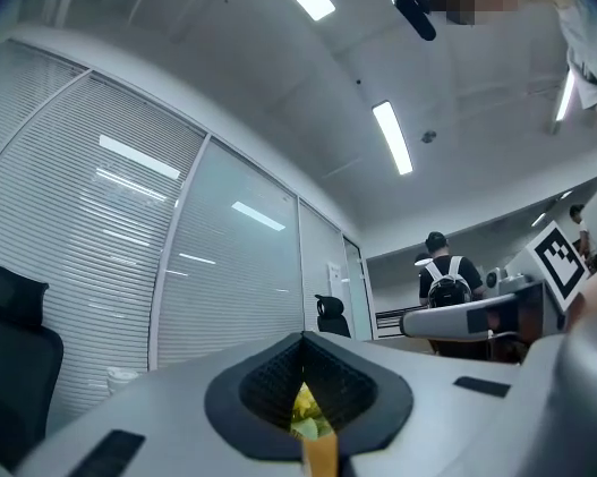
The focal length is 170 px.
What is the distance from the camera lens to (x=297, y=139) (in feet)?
8.362

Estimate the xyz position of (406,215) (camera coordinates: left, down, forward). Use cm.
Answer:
(-219.9, -47.7, 315.8)

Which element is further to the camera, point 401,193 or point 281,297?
point 401,193

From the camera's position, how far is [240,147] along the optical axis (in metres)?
1.416

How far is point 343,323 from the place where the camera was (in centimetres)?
125.2

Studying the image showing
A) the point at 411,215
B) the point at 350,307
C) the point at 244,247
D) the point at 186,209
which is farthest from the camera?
the point at 411,215

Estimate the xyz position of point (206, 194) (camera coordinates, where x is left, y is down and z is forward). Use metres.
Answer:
(0.593, -0.290, 1.014)

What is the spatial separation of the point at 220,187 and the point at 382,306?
5.980 meters

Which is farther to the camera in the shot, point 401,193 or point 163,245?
point 401,193

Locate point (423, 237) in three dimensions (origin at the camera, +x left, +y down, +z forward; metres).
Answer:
(-2.367, -0.037, 2.837)

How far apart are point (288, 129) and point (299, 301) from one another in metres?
2.435

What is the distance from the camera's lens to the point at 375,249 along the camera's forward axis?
131.17 inches

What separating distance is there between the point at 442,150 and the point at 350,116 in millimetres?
2042

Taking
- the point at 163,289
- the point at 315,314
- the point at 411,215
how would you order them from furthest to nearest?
the point at 411,215 → the point at 315,314 → the point at 163,289

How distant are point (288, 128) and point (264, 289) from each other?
2.373 metres

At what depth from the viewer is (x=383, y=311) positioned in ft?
17.006

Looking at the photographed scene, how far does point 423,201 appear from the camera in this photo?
3018 mm

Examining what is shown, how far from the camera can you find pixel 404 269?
201.70 inches

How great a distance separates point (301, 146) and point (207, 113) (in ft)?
5.617

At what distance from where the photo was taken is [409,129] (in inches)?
91.48

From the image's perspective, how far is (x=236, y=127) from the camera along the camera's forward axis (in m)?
1.455

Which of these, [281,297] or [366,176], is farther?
[366,176]

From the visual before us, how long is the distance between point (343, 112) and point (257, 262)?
8.024ft
